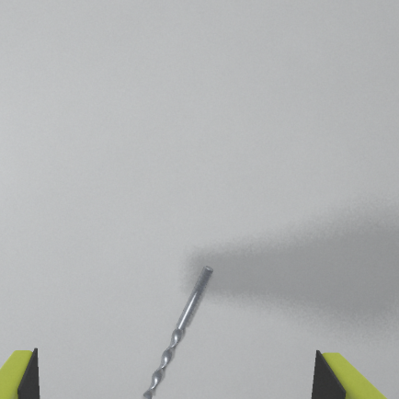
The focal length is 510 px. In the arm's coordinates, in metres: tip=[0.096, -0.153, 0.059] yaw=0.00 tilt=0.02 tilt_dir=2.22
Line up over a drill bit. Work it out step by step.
Drill bit: pixel (180, 326)
Where the gripper would land: (168, 278)
Error right in the picture ~ 0.006 m
Error up in the picture ~ -0.021 m
Picture right, in the arm's axes = (cos(yaw), sin(yaw)) = (cos(0.00), sin(0.00)) = (1.000, 0.000)
Picture up, in the arm's axes = (-sin(yaw), cos(yaw)) = (0.000, 1.000)
Move = error right * picture right + error up * picture up = 0.006 * (1.000, 0.000) + (-0.021) * (0.000, 1.000) = (0.006, -0.021) m
Target = tip + move = (0.096, -0.153) + (0.006, -0.021) = (0.102, -0.174) m
Length of the move = sqrt(0.006**2 + (-0.021)**2) = 0.022 m
Already lined up (within 0.02 m)? 0.022 >= 0.02, so no
